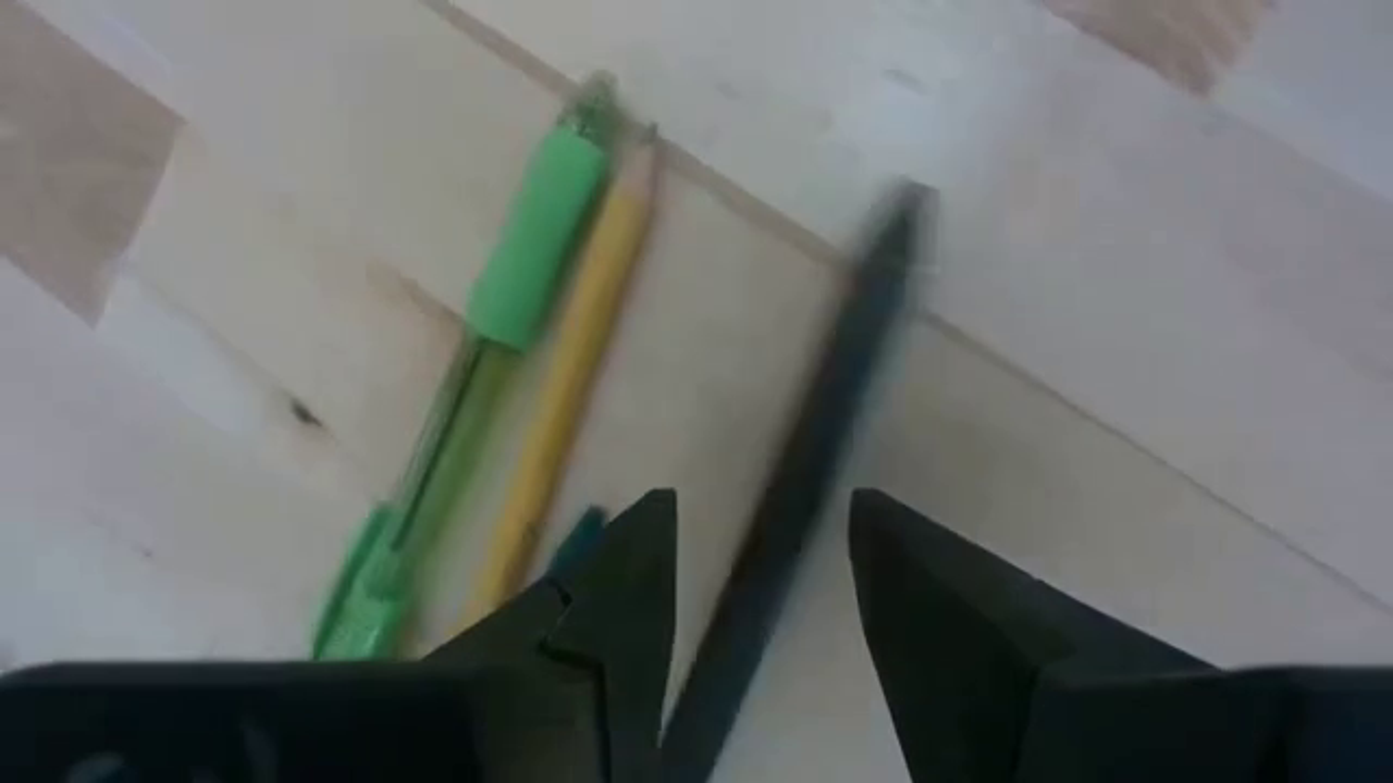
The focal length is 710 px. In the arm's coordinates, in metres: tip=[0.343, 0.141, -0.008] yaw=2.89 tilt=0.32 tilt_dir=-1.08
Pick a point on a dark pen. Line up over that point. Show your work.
Dark pen: pixel (795, 490)
Going straight down, the gripper lands at: (772, 506)
Error right in the picture ≈ 0.003 m
Error up in the picture ≈ 0.003 m
Picture right, in the arm's axes = (cos(yaw), sin(yaw)) = (cos(2.89), sin(2.89)) = (-0.969, 0.249)
Picture up, in the arm's axes = (-sin(yaw), cos(yaw)) = (-0.249, -0.969)
Move = error right · picture right + error up · picture up = 0.003 · (-0.969, 0.249) + 0.003 · (-0.249, -0.969) = (-0.004, -0.002) m
Target = tip + move = (0.343, 0.141) + (-0.004, -0.002) = (0.339, 0.139) m
Distance to move = √((-0.004)² + (-0.002)²) = 0.004 m
Already lined up (within 0.02 m)? 0.004 < 0.02, so yes
